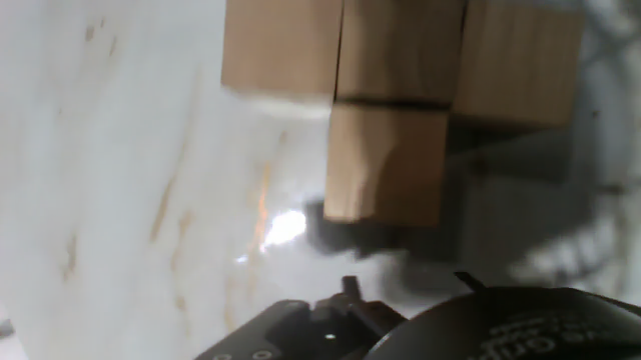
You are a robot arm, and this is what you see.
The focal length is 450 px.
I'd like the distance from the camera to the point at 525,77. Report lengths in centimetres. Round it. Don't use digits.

Twenty-three centimetres.

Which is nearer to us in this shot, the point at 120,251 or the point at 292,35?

The point at 292,35.

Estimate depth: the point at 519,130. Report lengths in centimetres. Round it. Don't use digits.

Twenty-five centimetres.

